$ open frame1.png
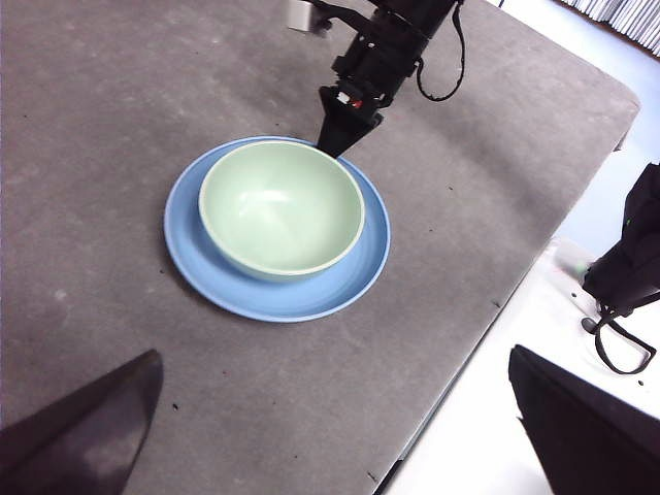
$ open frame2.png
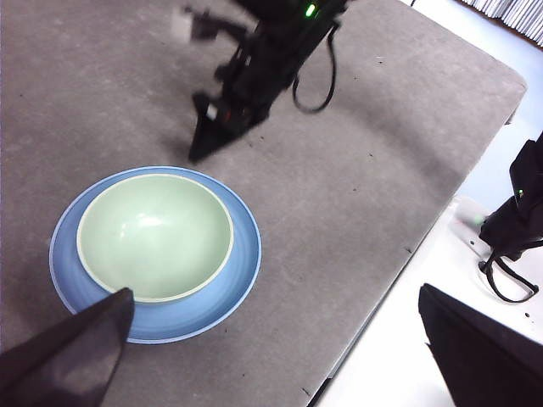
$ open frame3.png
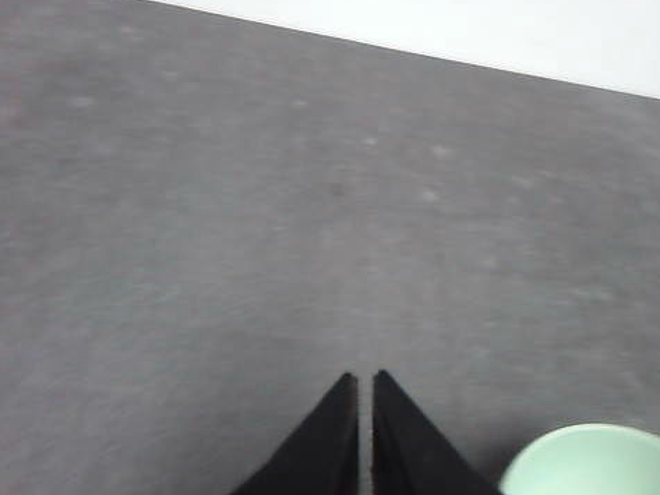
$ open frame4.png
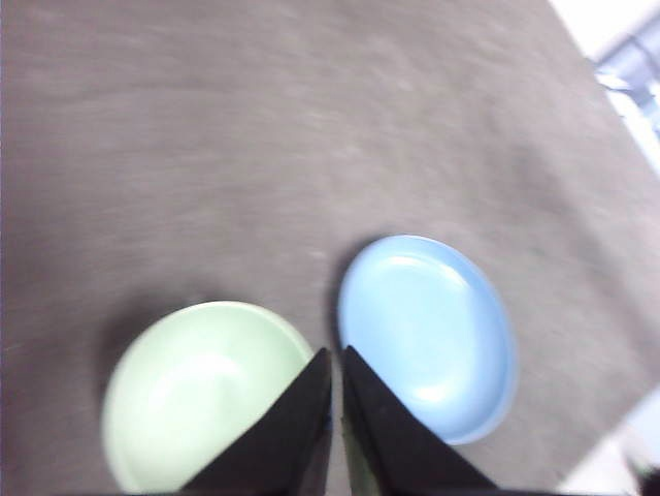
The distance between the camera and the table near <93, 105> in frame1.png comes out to 519 mm.
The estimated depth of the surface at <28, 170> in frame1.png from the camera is 449 mm.
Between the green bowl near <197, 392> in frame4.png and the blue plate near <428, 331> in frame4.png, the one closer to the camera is the green bowl.
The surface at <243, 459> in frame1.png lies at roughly 344 mm from the camera.
